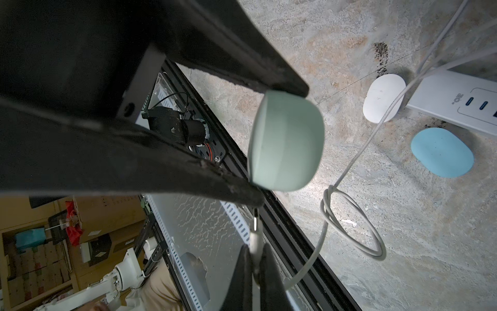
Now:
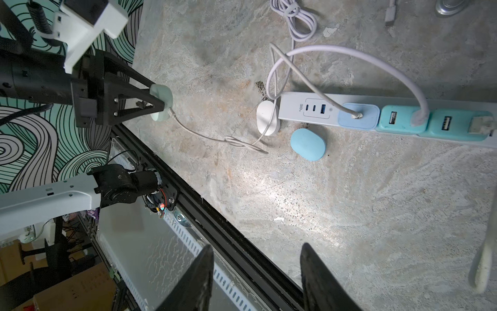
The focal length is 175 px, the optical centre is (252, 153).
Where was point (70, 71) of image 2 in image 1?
out of view
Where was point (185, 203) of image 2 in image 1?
[230, 165]
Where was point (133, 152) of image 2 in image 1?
[181, 95]
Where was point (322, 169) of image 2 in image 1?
[442, 188]
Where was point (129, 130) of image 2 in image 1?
[179, 69]
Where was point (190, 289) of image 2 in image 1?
on the gripper
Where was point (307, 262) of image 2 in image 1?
on the gripper
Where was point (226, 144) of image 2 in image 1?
hidden
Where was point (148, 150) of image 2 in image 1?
[197, 97]
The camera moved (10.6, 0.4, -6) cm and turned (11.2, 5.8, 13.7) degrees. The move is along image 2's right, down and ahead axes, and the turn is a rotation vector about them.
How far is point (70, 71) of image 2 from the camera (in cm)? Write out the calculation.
In image 1: out of view, so can't triangulate
Depth by eye ≈ 20.5 cm
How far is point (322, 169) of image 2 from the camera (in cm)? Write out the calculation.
In image 1: (442, 188)
Lens distortion: small
Without the rotation = (442, 188) rotated by (-11.2, -5.8, -13.7) degrees = (419, 177)
Parallax in x = 419 − 322 = 97 px
Pixels from centre = 419 − 252 = 167 px
Depth = (focal length × move right − pixels from centre × move ahead) / parallax = (175 × 10.6 − 167 × (-6)) / 97 = (1855 − (-1002)) / 97 = 2857 / 97 = 29.5 cm
